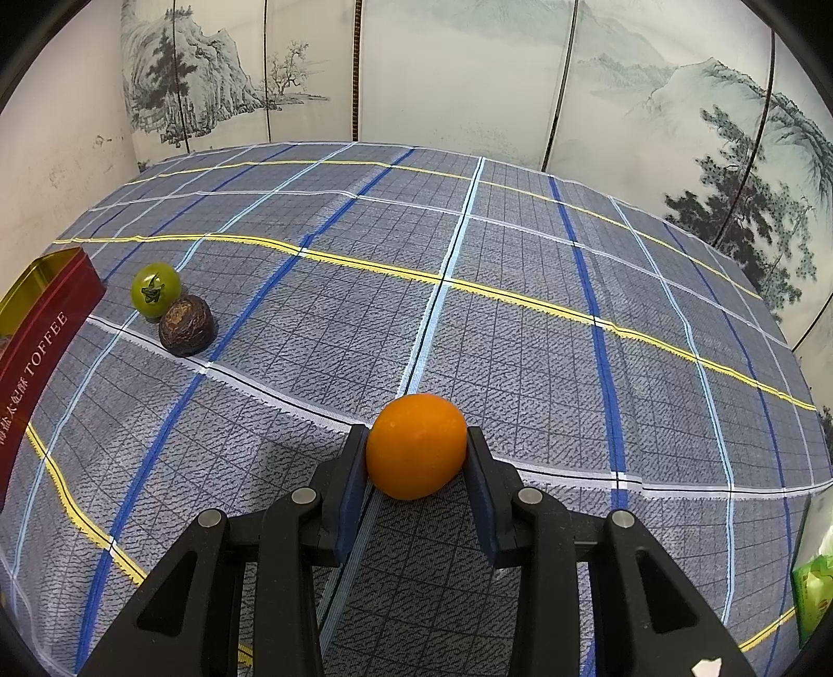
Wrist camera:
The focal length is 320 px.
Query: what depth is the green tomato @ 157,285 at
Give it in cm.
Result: Approximately 14.7 centimetres.
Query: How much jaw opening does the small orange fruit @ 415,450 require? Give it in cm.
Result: Approximately 3.3 centimetres.
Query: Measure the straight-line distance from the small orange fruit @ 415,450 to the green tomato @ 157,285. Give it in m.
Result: Approximately 0.181 metres.
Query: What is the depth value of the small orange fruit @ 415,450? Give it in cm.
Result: Approximately 9.8 centimetres.
